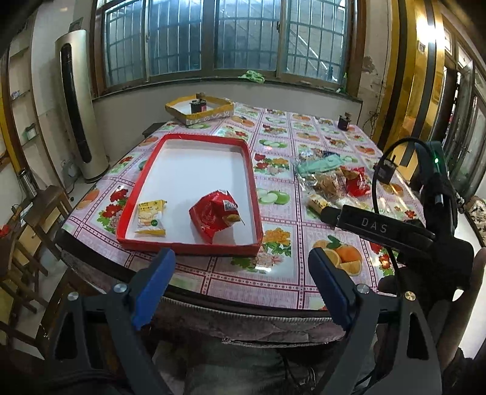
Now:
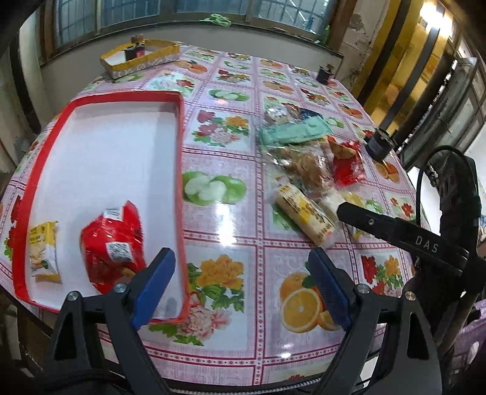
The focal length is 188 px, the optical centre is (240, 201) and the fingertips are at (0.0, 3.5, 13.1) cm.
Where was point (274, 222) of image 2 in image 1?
[307, 214]
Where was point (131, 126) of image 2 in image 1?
[213, 158]
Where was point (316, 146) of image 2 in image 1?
[332, 172]
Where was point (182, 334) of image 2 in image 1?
[252, 266]
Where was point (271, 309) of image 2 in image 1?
[307, 257]
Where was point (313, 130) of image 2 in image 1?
[331, 163]
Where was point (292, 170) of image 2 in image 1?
[317, 188]
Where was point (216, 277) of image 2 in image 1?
[274, 238]
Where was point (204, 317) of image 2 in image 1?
[267, 257]
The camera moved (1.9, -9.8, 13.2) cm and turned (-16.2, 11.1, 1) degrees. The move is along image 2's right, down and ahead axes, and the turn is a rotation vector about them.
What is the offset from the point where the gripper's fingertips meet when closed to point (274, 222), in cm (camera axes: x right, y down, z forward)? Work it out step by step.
In image 1: (307, 214)
Lens distortion: small
Without the rotation = (307, 214) rotated by (16.2, -11.1, -1) degrees = (269, 160)
Shift in y = 160 - 222 = -62 px
Pixels from centre = 160 - 201 = -41 px
Depth = (focal length * move down - pixels from centre * move ahead) / shift = (188 * (-9.8) - (-41) * 13.2) / (-62) = (-1842.4 - (-541.2)) / (-62) = -1301.2 / (-62) = 21.0 cm
Right of the camera ≈ 3.9 cm
Down from the camera ≈ 2.5 cm
Offset = (right, down, depth) - fingertips = (3.9, 2.5, 21.0) - (0.0, 3.5, 13.1) = (3.9, -1.0, 7.9) cm
Is that point where the fingertips would close? no
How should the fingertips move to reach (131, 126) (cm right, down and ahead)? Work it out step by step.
In image 1: (213, 158)
Lens distortion: too large to triangulate
Depth ≈ 22.1 cm
Right of the camera ≈ -15.7 cm
Down from the camera ≈ -10.7 cm
Offset = (right, down, depth) - fingertips = (-15.7, -10.7, 22.1) - (0.0, 3.5, 13.1) = (-15.7, -14.2, 9.0) cm
Is that point where the fingertips would close? no
